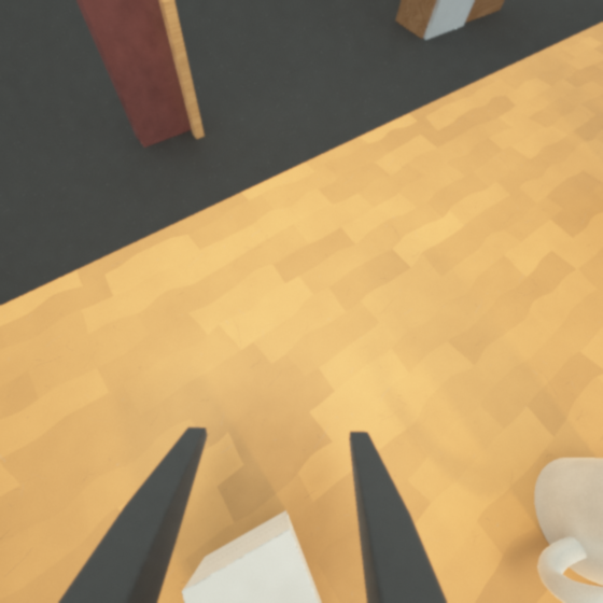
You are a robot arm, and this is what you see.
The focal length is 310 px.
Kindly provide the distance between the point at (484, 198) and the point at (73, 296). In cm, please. 37cm
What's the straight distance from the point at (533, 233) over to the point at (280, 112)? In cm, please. 140cm
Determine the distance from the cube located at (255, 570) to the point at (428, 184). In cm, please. 32cm
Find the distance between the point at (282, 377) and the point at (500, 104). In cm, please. 41cm
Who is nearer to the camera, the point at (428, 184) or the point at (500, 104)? the point at (428, 184)
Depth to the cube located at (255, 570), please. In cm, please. 13cm
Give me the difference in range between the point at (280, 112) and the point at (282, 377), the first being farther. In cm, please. 119cm
